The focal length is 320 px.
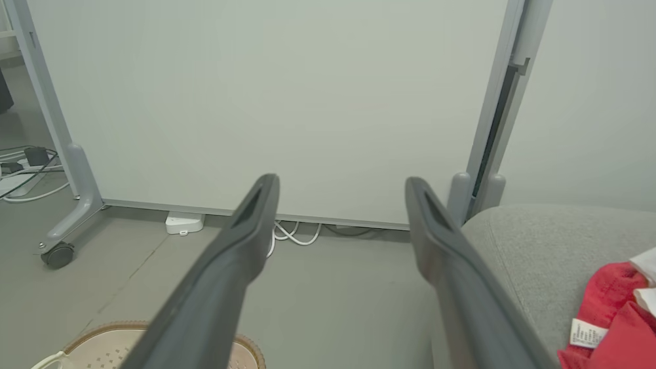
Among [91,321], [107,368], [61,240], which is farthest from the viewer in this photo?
[61,240]

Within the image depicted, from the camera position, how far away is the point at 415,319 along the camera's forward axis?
679 millimetres

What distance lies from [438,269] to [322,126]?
642 millimetres

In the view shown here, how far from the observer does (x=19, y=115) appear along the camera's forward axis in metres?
1.664

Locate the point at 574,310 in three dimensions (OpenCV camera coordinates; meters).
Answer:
(0.223, 0.115, 0.278)

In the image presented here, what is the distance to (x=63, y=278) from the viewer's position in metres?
0.756

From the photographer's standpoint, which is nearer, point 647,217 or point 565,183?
point 647,217

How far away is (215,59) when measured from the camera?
0.653 m

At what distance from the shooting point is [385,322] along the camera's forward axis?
674mm

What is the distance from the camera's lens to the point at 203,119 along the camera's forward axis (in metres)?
0.728

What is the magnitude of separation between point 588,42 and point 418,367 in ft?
2.223

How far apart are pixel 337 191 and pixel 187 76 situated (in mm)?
416

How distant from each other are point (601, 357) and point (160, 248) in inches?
34.98

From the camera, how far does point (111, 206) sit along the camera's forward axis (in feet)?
3.245

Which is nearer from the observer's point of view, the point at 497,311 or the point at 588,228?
the point at 497,311

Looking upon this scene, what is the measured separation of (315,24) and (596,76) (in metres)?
0.551

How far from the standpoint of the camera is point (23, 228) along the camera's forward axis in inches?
35.49

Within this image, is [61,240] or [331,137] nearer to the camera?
[331,137]

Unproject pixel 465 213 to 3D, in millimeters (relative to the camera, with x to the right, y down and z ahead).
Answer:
(338, 71, 778)

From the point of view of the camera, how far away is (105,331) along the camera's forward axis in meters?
0.481

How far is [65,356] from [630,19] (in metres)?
1.043

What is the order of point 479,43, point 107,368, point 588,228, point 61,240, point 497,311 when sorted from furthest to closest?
point 61,240 > point 479,43 > point 107,368 > point 588,228 > point 497,311

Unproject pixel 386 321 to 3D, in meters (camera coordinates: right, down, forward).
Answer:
(0.121, 0.285, 0.673)
